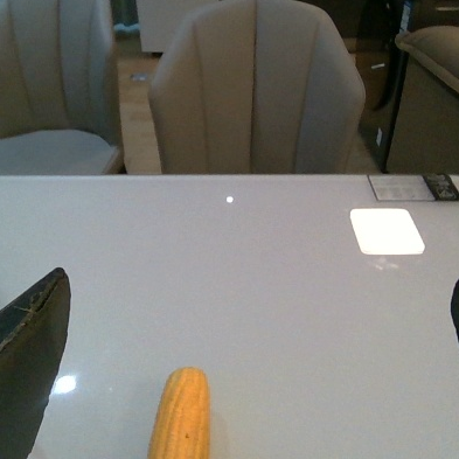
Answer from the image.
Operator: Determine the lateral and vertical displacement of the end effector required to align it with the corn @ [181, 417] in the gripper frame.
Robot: left by 0.041 m and down by 0.278 m
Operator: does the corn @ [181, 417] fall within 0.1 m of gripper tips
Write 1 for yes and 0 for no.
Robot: 0
